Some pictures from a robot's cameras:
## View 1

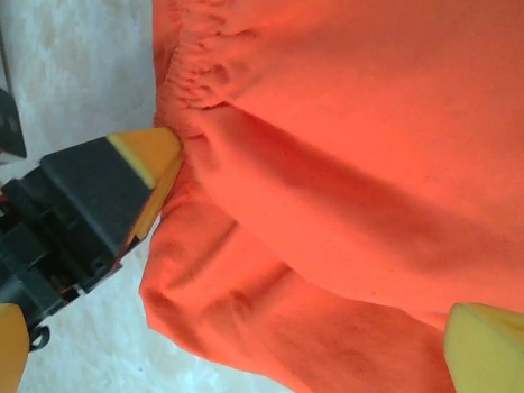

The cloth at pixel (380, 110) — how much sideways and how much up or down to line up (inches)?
2.1 right / 0.7 up
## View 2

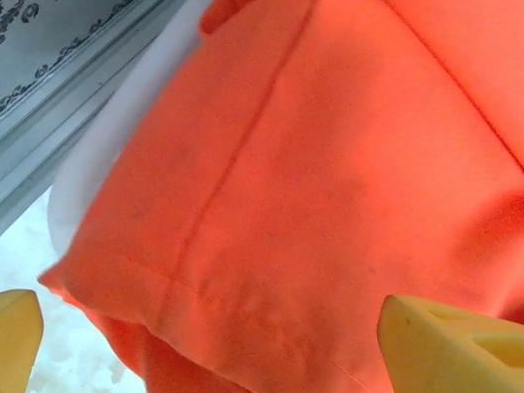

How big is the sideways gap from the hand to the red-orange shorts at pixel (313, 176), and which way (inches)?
1.2 right
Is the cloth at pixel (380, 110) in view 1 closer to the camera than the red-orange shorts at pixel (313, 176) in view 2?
no
